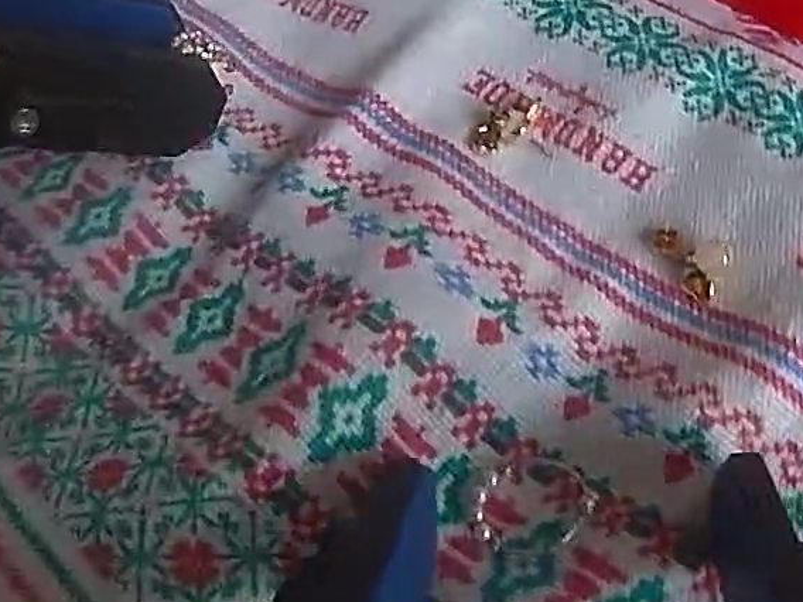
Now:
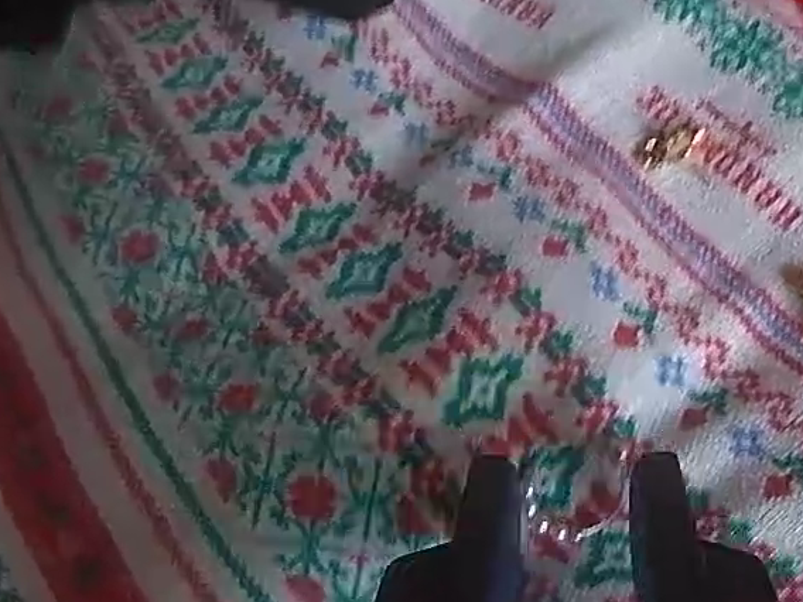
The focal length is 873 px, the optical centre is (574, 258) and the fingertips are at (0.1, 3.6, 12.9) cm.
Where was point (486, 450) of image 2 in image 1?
[363, 480]
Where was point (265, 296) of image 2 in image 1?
[115, 361]
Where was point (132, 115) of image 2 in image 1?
out of view
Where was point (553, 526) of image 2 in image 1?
[450, 546]
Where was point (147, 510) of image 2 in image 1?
[31, 601]
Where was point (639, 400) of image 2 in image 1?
[515, 397]
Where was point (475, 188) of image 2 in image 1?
[310, 211]
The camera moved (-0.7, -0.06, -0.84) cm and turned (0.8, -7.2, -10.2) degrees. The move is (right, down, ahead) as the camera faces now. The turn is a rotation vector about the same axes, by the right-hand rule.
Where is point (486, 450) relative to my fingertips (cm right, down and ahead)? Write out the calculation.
Same point in image 1: (363, 480)
Lens distortion: too large to triangulate
Depth ≈ 13.1 cm
Right of the camera = (x − centre x) × depth / focal length = (486 − 574) × 13.1 / 873 = -1.3 cm
Down from the camera = (y − centre y) × depth / focal length = (450 − 258) × 13.1 / 873 = 2.9 cm
Offset = (right, down, depth) − fingertips = (-1.3, 2.9, 13.1) − (0.1, 3.6, 12.9) = (-1.4, -0.7, 0.2) cm
Between the fingers? yes
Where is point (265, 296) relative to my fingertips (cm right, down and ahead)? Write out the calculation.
Same point in image 1: (115, 361)
Lens distortion: too large to triangulate
Depth ≈ 14.7 cm
Right of the camera ≈ -5.5 cm
Down from the camera ≈ 0.7 cm
Offset = (right, down, depth) − fingertips = (-5.5, 0.7, 14.7) − (0.1, 3.6, 12.9) = (-5.6, -2.9, 1.8) cm
Between the fingers? no
